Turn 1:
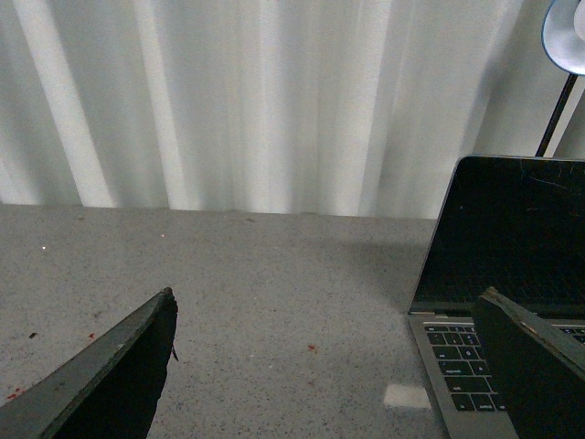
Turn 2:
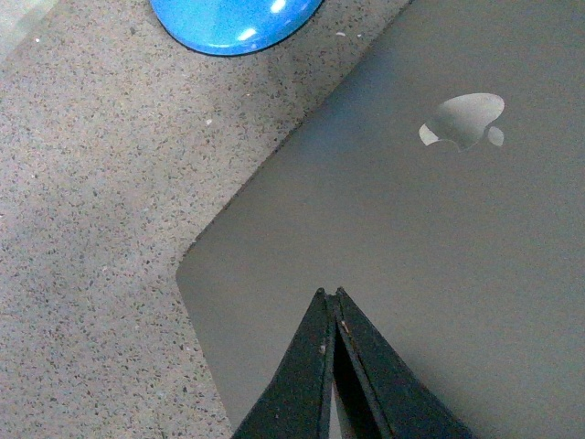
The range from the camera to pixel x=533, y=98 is 20 cm.
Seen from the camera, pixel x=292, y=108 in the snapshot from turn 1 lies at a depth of 55 cm.
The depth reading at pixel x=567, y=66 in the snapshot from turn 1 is 40 cm.
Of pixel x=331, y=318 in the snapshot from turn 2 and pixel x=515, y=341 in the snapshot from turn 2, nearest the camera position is pixel x=331, y=318 in the snapshot from turn 2.
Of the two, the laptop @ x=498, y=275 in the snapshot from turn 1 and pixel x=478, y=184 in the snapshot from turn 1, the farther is the laptop @ x=498, y=275 in the snapshot from turn 1.
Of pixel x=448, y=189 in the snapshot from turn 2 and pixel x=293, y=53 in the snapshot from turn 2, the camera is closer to pixel x=448, y=189 in the snapshot from turn 2.
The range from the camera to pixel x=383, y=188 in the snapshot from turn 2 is 21 cm.
